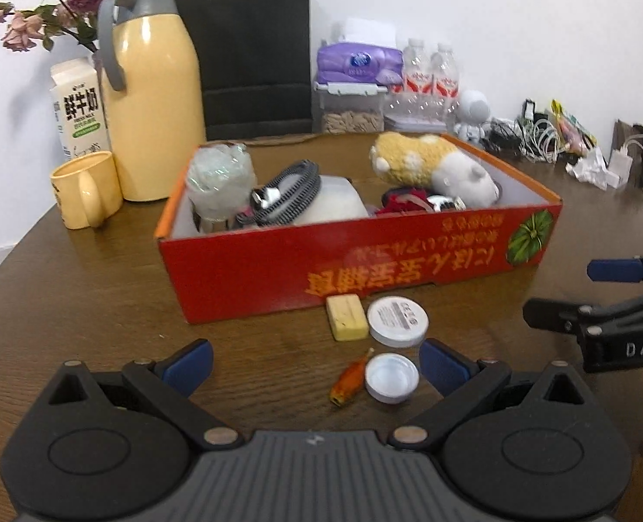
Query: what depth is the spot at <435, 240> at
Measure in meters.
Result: About 0.214 m.
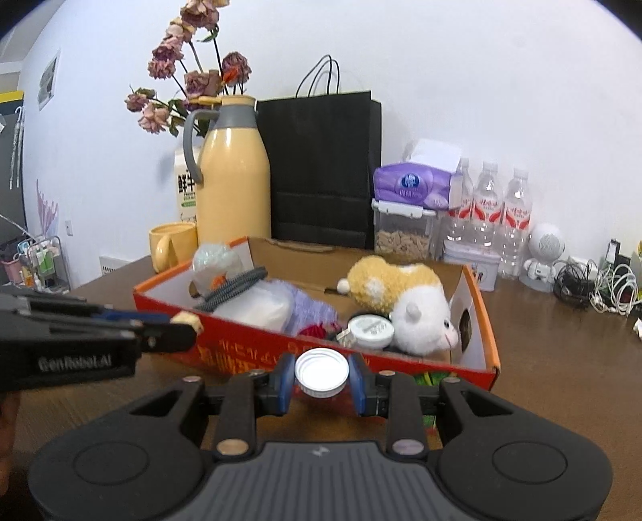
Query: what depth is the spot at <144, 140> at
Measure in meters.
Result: About 0.788 m.
